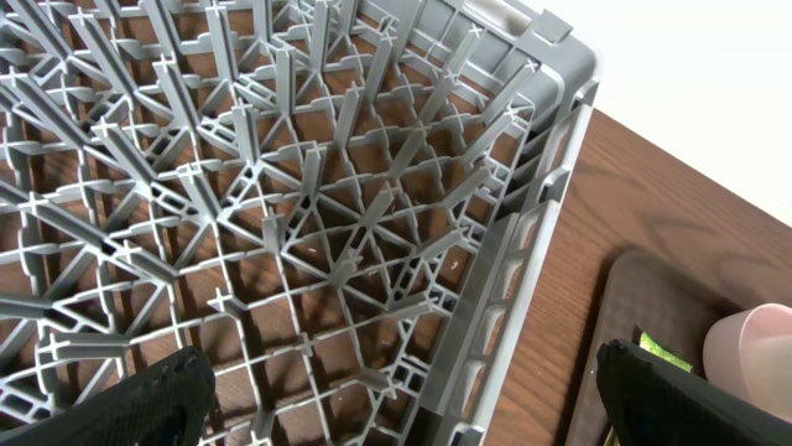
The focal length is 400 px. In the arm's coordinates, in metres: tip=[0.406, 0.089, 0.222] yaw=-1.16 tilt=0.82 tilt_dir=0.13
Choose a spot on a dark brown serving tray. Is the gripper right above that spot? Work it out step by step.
Dark brown serving tray: pixel (658, 302)
Where the gripper would land: (311, 358)
Offset right in the picture ≈ 0.337 m
Offset up in the picture ≈ 0.054 m
Picture right, in the arm's axes = (cos(yaw), sin(yaw)) = (cos(-1.16), sin(-1.16)) = (0.399, -0.917)
Picture up, in the arm's axes = (-sin(yaw), cos(yaw)) = (0.917, 0.399)
Move = offset right * picture right + offset up * picture up = 0.337 * (0.399, -0.917) + 0.054 * (0.917, 0.399) = (0.184, -0.287) m
Goal = tip + move = (0.406, 0.089) + (0.184, -0.287) = (0.590, -0.198) m
Length of the move = sqrt(0.184^2 + (-0.287)^2) = 0.341 m
Lined up (within 0.02 m)? 0.341 >= 0.02, so no
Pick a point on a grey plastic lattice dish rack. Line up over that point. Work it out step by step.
Grey plastic lattice dish rack: pixel (290, 162)
Where the gripper would land: (311, 358)
Offset right in the picture ≈ -0.029 m
Offset up in the picture ≈ 0.153 m
Picture right, in the arm's axes = (cos(yaw), sin(yaw)) = (cos(-1.16), sin(-1.16)) = (0.399, -0.917)
Picture up, in the arm's axes = (-sin(yaw), cos(yaw)) = (0.917, 0.399)
Move = offset right * picture right + offset up * picture up = -0.029 * (0.399, -0.917) + 0.153 * (0.917, 0.399) = (0.129, 0.088) m
Goal = tip + move = (0.406, 0.089) + (0.129, 0.088) = (0.535, 0.177) m
Length of the move = sqrt(0.129^2 + 0.088^2) = 0.156 m
Lined up already (within 0.02 m)? 0.156 >= 0.02, so no
